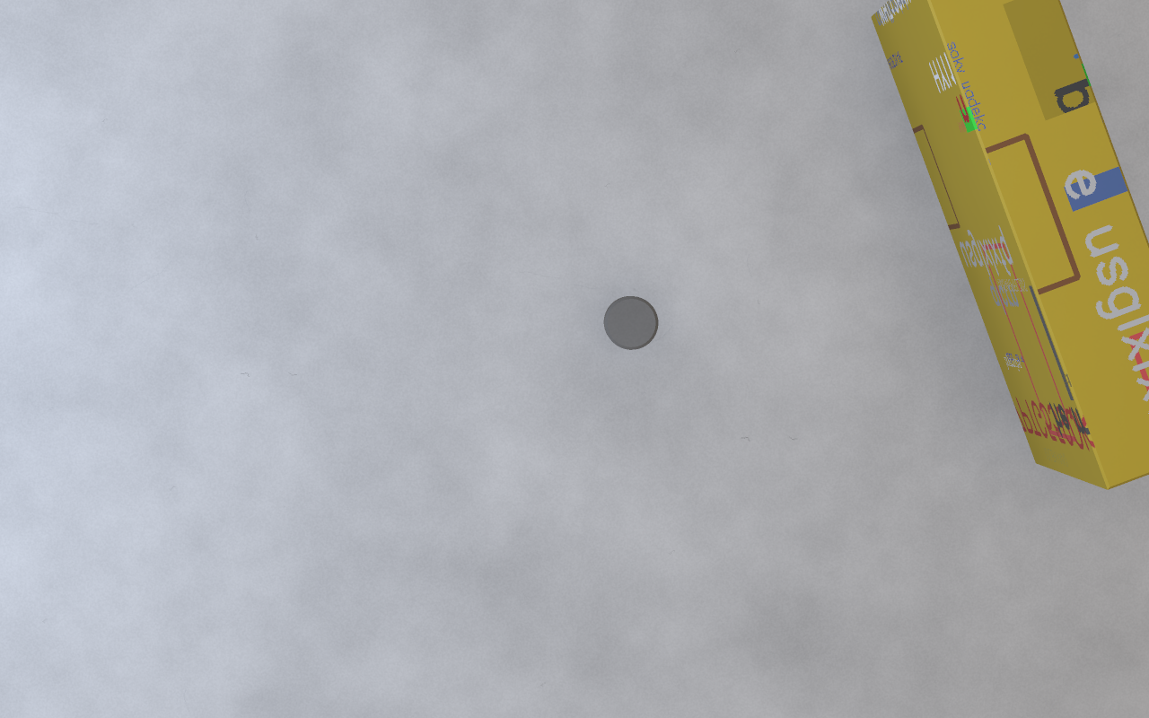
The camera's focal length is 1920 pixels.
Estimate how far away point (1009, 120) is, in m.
0.610
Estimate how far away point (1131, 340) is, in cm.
61.2
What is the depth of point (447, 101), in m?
0.708
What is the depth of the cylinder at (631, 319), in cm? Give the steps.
Real span ≈ 1.9 cm
Edges: (631, 296), (631, 349)
Span in pixels = 349 − 296 = 53 px
Depth = focal length × real span ÷ span in pixels = 1920 × 1.9 ÷ 53 = 68.8 cm
